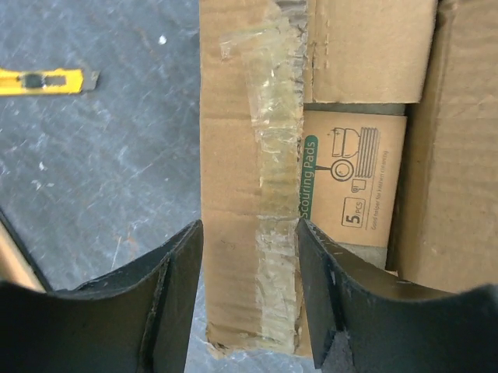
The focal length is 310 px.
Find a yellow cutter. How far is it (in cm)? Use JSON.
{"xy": [61, 81], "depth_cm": 31.1}
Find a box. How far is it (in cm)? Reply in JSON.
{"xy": [445, 229], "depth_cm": 15.1}
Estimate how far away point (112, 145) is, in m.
0.324
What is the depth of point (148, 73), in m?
0.300
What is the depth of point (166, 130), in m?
0.309
